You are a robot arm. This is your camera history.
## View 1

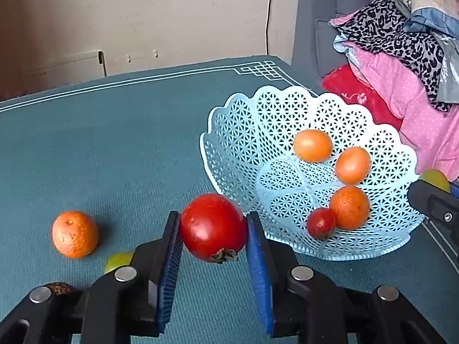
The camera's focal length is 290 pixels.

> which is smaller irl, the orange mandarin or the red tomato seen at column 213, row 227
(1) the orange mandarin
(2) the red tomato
2
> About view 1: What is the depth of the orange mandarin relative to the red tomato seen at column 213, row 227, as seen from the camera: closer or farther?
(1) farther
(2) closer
1
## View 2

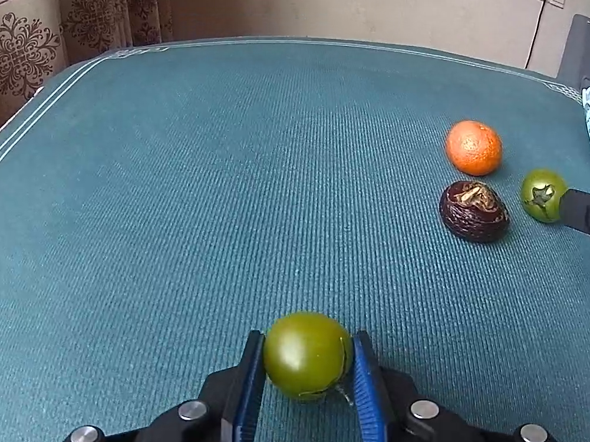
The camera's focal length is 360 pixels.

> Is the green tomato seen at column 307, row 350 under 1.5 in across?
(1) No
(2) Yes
2
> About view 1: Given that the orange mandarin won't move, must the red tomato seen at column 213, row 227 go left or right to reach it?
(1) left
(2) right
1
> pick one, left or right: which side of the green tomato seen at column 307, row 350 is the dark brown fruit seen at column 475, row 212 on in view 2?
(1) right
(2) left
1
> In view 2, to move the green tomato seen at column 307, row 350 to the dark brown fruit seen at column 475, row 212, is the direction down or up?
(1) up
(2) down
1
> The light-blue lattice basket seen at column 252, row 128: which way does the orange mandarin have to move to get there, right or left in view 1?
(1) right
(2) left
1
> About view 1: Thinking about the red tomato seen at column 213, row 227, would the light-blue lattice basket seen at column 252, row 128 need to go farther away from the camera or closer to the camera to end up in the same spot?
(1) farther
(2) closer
2
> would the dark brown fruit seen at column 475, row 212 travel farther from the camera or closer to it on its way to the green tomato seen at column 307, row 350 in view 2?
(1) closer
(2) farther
1
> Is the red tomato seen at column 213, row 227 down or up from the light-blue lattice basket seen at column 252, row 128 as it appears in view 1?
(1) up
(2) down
2
